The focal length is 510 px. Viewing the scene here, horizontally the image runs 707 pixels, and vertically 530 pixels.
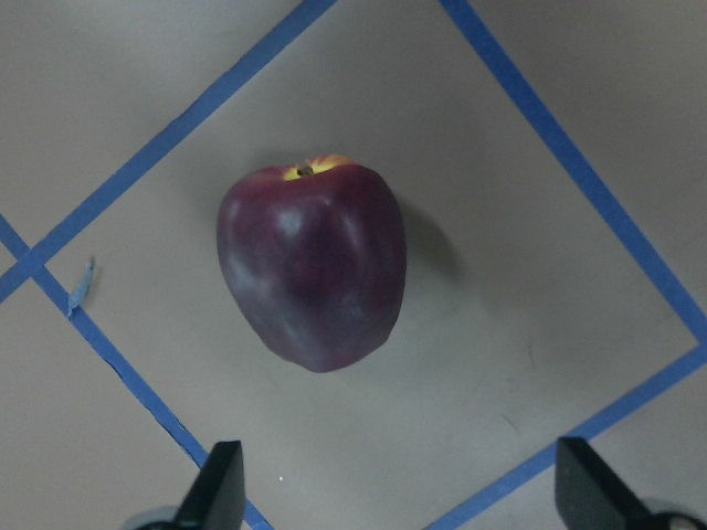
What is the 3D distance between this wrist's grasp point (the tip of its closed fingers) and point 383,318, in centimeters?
5.1

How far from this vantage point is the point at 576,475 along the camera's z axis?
131mm

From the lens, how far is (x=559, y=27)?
0.223 metres

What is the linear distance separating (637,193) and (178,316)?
0.739ft

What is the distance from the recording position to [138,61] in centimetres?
23.6

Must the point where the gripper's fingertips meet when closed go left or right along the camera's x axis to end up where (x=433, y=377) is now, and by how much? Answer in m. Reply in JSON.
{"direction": "right", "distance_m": 0.026}

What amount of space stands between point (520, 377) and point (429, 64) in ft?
0.503

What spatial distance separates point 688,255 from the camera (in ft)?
0.773

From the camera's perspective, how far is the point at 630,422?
25.0cm

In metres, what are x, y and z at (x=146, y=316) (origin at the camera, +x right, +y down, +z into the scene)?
(-0.105, 0.025, 0.256)

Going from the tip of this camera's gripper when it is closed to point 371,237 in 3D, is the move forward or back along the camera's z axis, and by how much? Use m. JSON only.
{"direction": "forward", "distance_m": 0.022}

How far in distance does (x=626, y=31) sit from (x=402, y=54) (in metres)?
0.097

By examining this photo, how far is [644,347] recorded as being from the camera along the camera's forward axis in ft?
0.800

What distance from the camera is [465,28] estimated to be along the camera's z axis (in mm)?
225

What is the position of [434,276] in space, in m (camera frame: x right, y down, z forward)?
(0.037, 0.005, 0.244)

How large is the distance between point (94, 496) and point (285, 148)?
21.3 cm

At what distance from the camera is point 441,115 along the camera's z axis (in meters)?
0.232

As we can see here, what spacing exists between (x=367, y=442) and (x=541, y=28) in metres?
0.211

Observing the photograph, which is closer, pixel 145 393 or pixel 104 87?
pixel 104 87

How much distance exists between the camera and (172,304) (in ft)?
0.834

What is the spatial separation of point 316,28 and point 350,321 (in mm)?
135

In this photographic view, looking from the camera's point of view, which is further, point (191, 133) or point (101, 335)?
point (101, 335)

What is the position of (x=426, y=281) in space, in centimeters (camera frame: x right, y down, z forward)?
(3.4, 0.7, 24.5)

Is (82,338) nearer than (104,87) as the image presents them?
No

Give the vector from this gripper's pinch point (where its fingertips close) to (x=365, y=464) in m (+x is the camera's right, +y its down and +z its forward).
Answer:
(-0.008, 0.044, 0.102)
